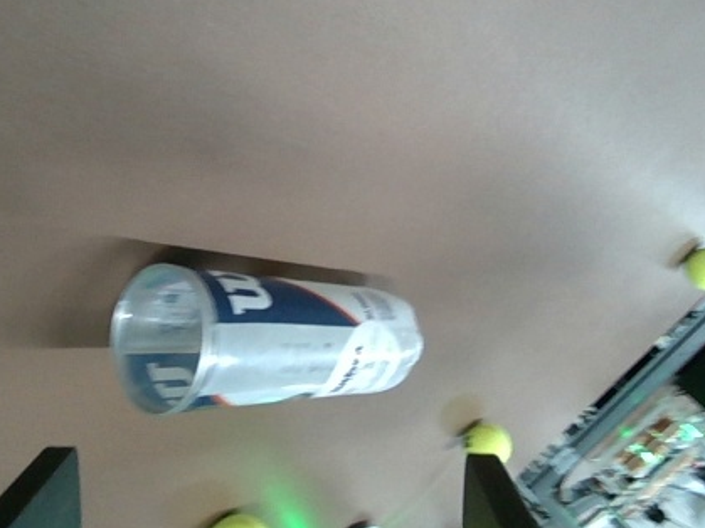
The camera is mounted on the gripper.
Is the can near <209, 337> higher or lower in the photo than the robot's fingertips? higher
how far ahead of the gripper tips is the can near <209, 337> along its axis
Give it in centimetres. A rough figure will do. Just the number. 15
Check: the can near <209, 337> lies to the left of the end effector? yes
